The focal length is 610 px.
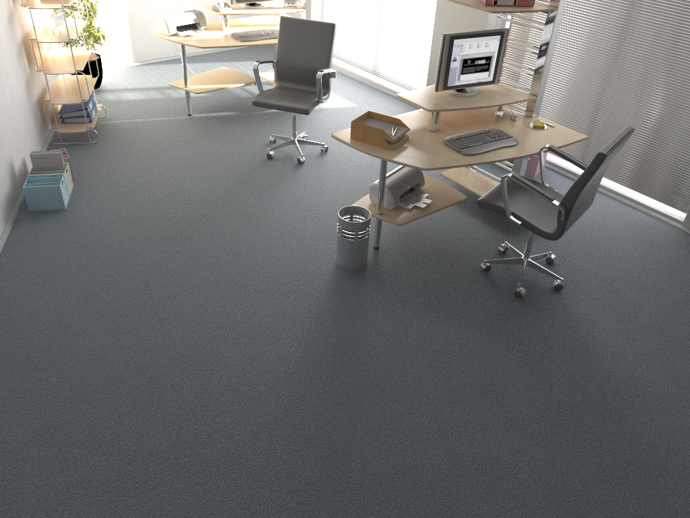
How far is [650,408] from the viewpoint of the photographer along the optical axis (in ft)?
10.3

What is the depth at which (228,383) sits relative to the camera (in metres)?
3.13

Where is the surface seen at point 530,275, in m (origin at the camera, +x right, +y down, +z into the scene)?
(1.22, 0.11, 4.04)

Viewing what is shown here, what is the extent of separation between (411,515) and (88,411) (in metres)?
1.59

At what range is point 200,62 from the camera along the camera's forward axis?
24.0 ft

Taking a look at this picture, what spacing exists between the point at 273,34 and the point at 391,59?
1502 mm

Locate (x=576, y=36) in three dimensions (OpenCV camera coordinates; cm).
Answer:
(184, -177, 488)

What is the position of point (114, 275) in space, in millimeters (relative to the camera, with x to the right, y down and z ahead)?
(-1437, 102, 3828)

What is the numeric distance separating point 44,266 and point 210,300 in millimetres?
1118

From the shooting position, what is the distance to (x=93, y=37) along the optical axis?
6.13 metres

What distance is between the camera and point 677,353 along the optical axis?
3482 millimetres

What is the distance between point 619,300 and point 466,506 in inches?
74.9

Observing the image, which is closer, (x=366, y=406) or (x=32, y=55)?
(x=366, y=406)

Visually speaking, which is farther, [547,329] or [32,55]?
[32,55]

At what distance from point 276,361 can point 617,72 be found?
3.47 meters

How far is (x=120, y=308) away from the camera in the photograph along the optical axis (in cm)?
357

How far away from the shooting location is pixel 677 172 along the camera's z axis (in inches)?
181

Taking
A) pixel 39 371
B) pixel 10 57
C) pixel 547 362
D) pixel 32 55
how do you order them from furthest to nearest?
1. pixel 32 55
2. pixel 10 57
3. pixel 547 362
4. pixel 39 371

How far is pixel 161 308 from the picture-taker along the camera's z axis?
3590mm

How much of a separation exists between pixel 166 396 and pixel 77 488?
58 cm

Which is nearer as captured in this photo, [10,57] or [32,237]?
[32,237]

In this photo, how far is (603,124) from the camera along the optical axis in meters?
4.95

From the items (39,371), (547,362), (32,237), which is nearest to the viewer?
(39,371)
